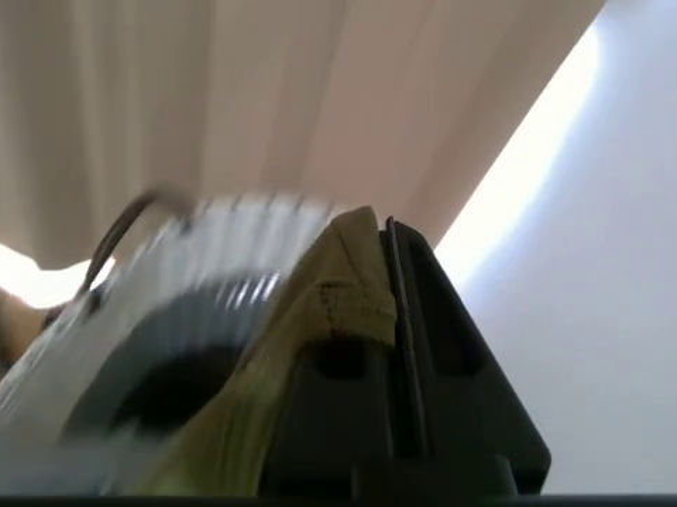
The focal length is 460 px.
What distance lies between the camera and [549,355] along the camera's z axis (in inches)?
26.36

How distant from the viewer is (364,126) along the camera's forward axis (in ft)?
2.517

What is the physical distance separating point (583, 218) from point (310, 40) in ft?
1.488

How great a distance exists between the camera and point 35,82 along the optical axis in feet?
1.985

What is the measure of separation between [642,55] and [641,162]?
13.6 centimetres

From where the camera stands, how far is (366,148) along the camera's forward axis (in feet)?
2.644

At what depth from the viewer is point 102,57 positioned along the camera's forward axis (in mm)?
595

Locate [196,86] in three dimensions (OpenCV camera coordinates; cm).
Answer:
(-20.0, -23.7, 65.0)

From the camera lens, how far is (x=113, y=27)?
0.569m

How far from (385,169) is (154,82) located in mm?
418

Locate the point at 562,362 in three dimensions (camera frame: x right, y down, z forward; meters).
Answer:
(0.322, 0.157, 0.646)

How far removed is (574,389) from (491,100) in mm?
463

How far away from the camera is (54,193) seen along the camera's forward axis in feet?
2.473

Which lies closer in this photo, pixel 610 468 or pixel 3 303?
pixel 610 468

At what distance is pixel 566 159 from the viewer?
0.658 m

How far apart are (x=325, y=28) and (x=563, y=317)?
528 millimetres

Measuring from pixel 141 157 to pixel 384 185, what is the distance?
1.411 ft

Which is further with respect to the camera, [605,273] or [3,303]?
[3,303]

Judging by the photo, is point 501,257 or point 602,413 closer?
point 602,413

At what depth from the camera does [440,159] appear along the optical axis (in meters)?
0.836

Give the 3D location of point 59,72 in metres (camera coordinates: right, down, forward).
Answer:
(-0.365, -0.238, 0.600)
